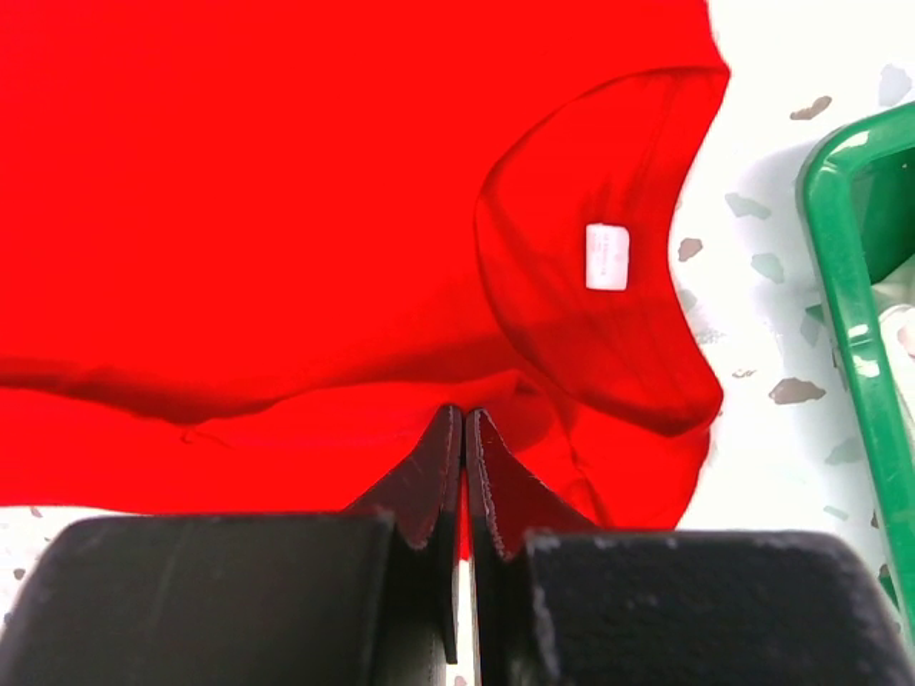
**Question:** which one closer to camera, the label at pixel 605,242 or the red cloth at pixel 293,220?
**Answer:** label

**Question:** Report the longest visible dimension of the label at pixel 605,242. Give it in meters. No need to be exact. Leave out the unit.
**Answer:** 0.03

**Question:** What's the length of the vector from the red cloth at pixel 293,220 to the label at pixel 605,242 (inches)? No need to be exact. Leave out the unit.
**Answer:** 6

